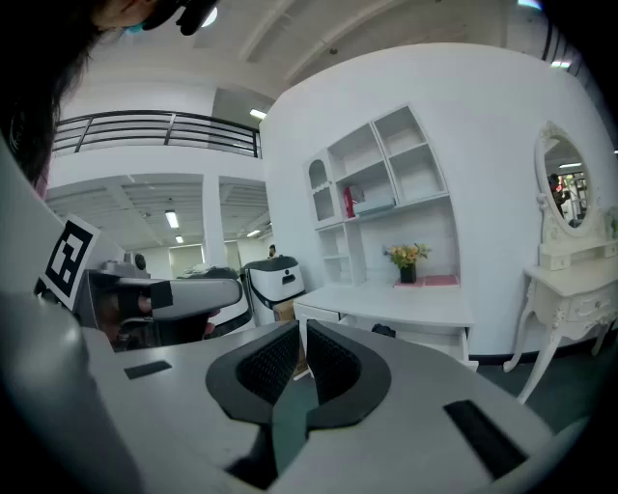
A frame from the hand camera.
Q1. In terms of distance from the camera, does the spot at (407, 265) exceed the spot at (363, 195)? Return a boolean.
A1. false

Q2. In terms of distance from the camera, does the spot at (387, 202) exceed the spot at (371, 220)? Return a boolean.
A2. false

Q3. In terms of distance from the camera, does the spot at (292, 323) exceed the spot at (274, 115)? Return a boolean.
A3. false

Q4. What's the distance to the spot at (422, 322) from the camera position in centimeters? Reply in plain English.
A4. It's about 43.9 cm away.

